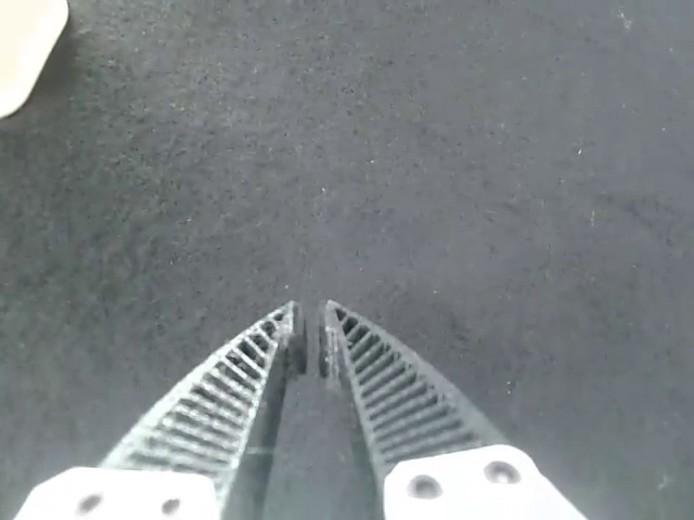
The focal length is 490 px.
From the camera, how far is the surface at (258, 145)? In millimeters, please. 200 millimeters
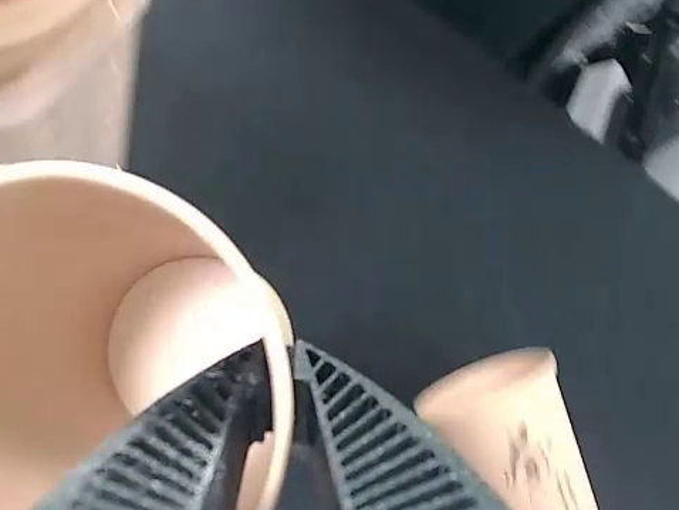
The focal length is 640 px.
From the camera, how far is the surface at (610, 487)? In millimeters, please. 381 millimeters
